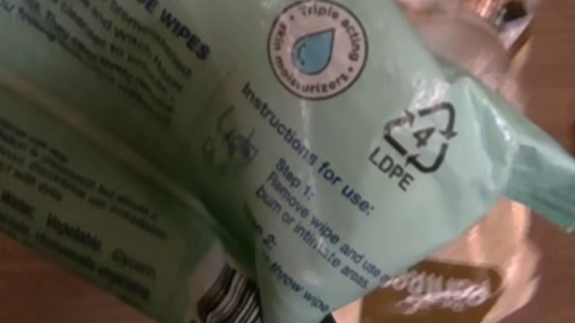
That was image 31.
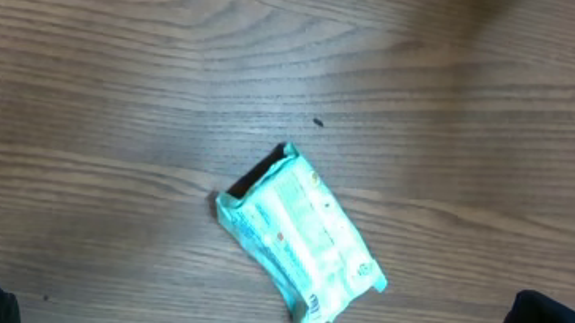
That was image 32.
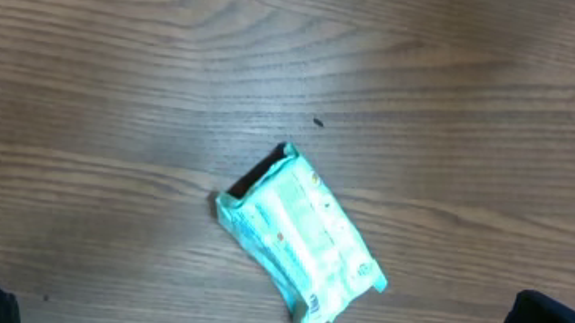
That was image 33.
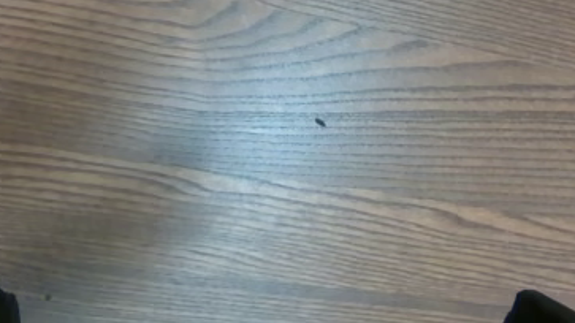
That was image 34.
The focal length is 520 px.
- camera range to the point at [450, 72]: 15.7 inches.
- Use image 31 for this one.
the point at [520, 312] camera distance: 13.9 inches.
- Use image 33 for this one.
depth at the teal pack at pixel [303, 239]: 13.6 inches.
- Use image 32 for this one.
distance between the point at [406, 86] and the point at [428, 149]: 2.0 inches.
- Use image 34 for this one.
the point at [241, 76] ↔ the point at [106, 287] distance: 6.7 inches.
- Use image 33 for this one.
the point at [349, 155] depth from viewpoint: 15.0 inches.
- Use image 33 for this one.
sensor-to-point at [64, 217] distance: 13.1 inches.
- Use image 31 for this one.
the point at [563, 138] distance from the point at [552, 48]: 2.3 inches.
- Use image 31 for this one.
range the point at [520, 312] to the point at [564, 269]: 1.6 inches.
